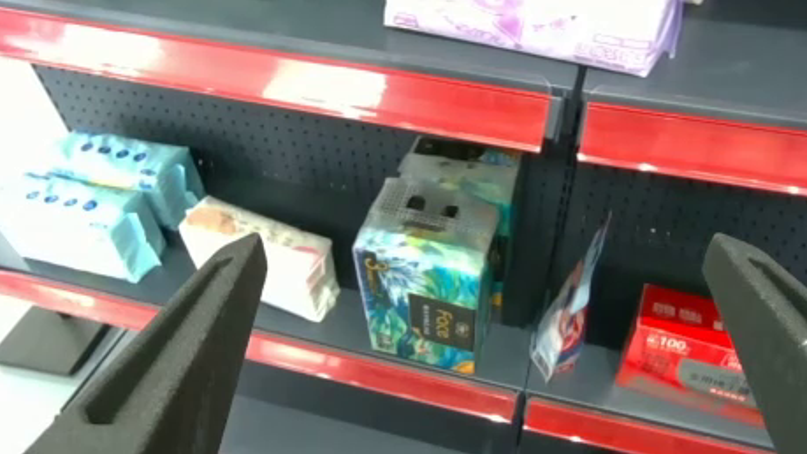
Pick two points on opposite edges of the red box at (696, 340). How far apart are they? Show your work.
Real span: about 10.3 cm
Opposite edges: (687, 390), (705, 298)
Apparent span = sqrt((705 - 687)^2 + (390 - 298)^2) = 94 px
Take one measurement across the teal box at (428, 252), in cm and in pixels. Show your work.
Real span: about 20.5 cm
Opposite edges: (402, 358), (444, 189)
Apparent span = sqrt((444 - 402)^2 + (358 - 189)^2) = 174 px
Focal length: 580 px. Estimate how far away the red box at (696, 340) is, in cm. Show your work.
Depth = focal length * real span / apparent span = 580 * 10.3 / 94 = 63.6 cm
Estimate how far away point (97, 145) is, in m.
0.844
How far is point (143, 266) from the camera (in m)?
0.776
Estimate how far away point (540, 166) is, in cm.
74.7
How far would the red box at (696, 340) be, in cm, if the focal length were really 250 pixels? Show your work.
Depth = focal length * real span / apparent span = 250 * 10.3 / 94 = 27.4 cm
